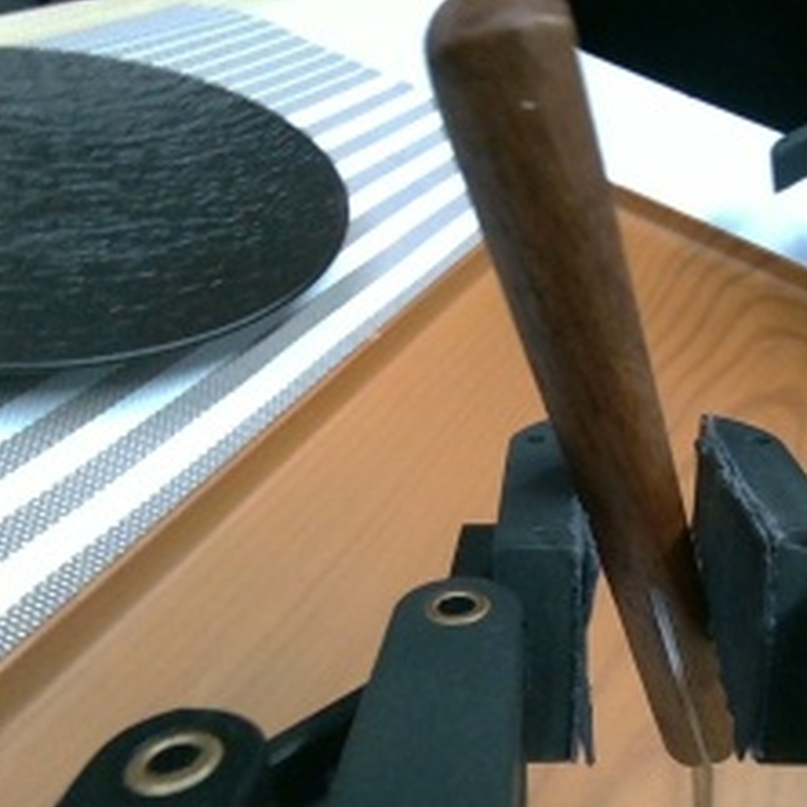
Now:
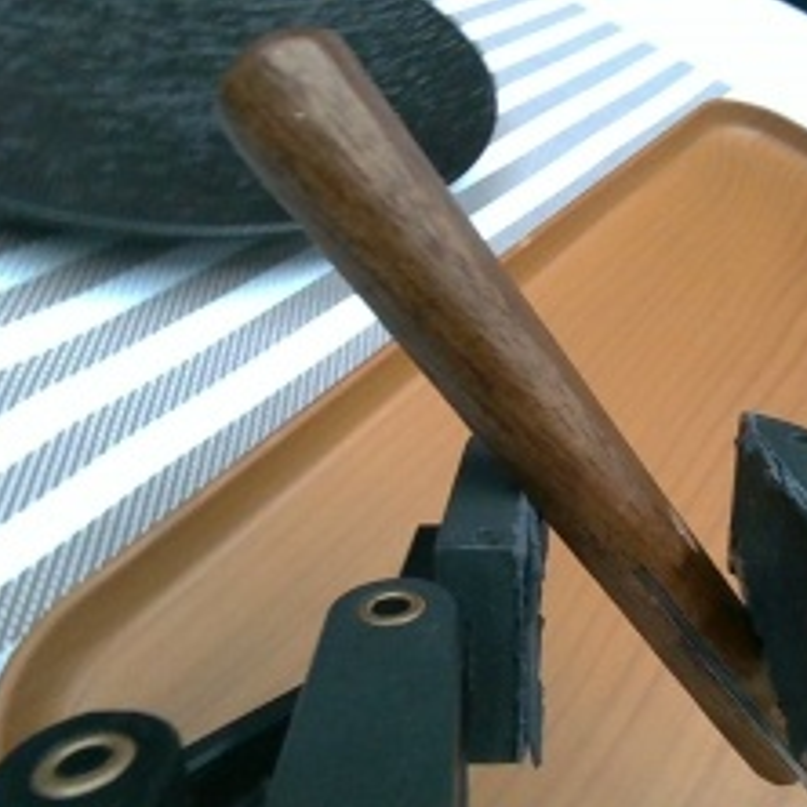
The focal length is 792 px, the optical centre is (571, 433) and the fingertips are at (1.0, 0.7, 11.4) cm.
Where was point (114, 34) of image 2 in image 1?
out of view
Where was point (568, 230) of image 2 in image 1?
[416, 322]
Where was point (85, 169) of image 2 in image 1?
out of view
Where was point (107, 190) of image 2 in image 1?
out of view
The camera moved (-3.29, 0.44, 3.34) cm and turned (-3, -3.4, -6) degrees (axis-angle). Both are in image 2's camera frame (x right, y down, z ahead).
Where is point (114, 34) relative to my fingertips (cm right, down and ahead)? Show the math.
In image 1: out of view, so can't triangulate
Estimated depth ≈ 26.7 cm
Right of the camera ≈ -15.6 cm
Down from the camera ≈ -13.6 cm
From the fingertips = (right, down, depth) − fingertips = (-15.6, -13.6, 26.7) − (1.0, 0.7, 11.4) = (-16.6, -14.3, 15.3) cm
Would closing now pinch that exact spot? no
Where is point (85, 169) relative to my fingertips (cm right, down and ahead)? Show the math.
In image 1: out of view, so can't triangulate
Estimated depth ≈ 21.6 cm
Right of the camera ≈ -13.4 cm
Down from the camera ≈ -7.3 cm
From the fingertips = (right, down, depth) − fingertips = (-13.4, -7.3, 21.6) − (1.0, 0.7, 11.4) = (-14.4, -8.0, 10.2) cm
Would closing now pinch that exact spot? no
